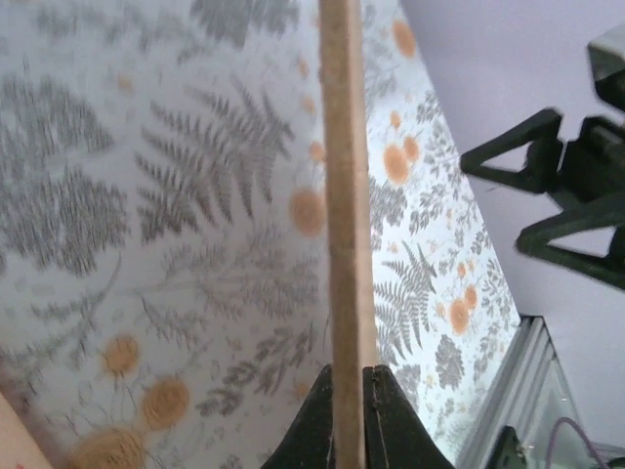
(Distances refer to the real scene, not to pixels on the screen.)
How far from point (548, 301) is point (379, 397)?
26.64 inches

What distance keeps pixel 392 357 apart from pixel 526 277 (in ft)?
1.185

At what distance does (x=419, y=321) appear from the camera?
1.420ft

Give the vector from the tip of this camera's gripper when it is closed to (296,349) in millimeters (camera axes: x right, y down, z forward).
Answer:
(-21, 53, 228)

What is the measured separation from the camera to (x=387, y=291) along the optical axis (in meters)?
0.406

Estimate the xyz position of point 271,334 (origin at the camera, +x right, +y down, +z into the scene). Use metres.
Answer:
(-0.029, 0.073, 0.311)

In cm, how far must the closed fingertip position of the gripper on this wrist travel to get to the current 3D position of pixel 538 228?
17.4

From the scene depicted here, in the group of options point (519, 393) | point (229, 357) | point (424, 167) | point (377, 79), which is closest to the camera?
point (229, 357)

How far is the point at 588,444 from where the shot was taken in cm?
70.2

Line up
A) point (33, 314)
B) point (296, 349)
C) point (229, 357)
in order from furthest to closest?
point (296, 349) → point (229, 357) → point (33, 314)

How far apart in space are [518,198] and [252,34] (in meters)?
0.425

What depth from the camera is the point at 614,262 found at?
22.8cm

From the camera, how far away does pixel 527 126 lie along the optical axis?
0.954 ft

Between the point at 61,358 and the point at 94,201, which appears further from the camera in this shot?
the point at 94,201

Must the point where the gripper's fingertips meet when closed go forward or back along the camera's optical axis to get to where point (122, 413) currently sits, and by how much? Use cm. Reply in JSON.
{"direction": "forward", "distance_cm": 14.3}

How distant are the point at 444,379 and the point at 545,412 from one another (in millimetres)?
278

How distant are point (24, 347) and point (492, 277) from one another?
0.526 meters

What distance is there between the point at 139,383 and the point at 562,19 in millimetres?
554

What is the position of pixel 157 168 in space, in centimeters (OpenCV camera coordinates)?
(-9.7, -4.1, 27.4)

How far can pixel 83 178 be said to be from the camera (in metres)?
0.244

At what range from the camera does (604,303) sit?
58.7cm

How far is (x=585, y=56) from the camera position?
465 mm

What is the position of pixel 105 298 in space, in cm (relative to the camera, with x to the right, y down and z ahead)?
(-11.3, 3.5, 24.2)

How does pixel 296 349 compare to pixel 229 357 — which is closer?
pixel 229 357

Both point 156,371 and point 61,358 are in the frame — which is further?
point 156,371

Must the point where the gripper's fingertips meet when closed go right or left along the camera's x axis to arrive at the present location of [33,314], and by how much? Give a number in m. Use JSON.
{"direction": "left", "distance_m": 0.147}

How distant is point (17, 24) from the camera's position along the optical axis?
0.235m
